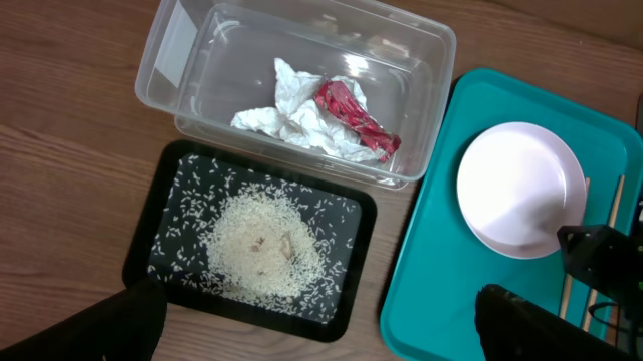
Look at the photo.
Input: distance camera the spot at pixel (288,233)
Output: Around 43cm.
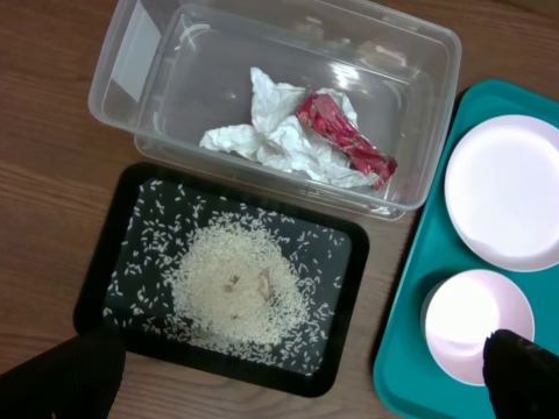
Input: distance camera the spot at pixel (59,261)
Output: Around 43cm.
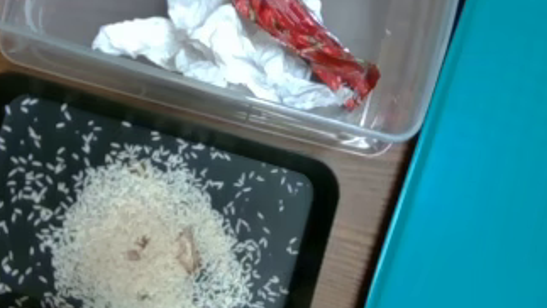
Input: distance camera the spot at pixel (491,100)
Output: Around 47cm.
